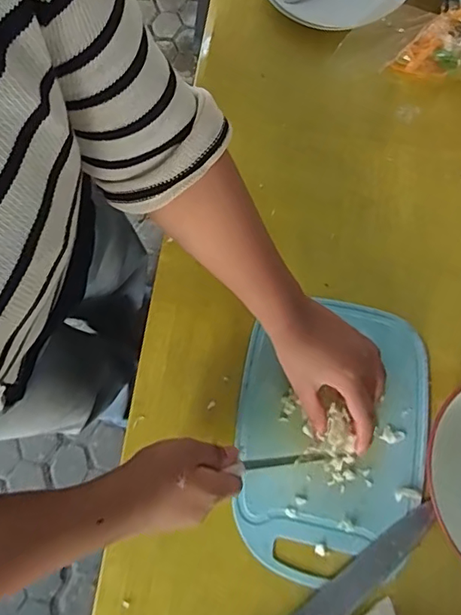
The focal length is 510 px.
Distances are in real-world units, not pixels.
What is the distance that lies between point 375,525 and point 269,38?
21.14 inches

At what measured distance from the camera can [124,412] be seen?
1.184 metres

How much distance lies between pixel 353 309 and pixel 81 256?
29.9 cm

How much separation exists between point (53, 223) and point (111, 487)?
0.770ft

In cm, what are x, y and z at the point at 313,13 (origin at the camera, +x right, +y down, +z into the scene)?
(10.7, -37.5, 56.6)

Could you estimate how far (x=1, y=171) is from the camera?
0.766 ft

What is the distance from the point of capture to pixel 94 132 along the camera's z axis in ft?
1.021

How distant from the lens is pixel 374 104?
0.578 m

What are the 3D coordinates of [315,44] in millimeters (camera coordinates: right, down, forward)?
(109, -336, 578)

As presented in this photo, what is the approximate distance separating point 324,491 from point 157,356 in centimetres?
20.6

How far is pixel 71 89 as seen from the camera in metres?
0.265

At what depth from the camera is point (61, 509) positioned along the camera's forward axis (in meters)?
0.431

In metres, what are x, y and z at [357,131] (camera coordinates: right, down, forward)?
(0.154, -0.218, 0.580)

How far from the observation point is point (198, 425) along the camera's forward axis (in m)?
0.571

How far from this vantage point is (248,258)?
474 mm

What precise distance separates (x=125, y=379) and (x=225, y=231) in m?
0.642

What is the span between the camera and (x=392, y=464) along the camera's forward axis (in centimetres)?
56.3
